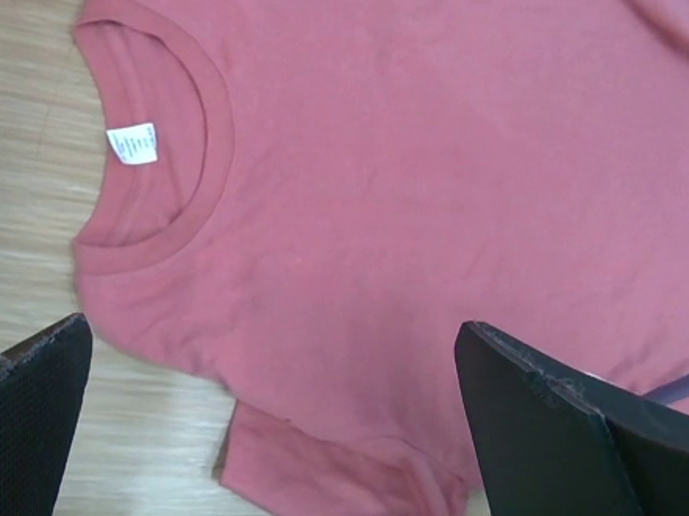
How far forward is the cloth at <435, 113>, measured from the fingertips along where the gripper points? 322 mm.
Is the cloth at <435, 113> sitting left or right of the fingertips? Hmm, right.
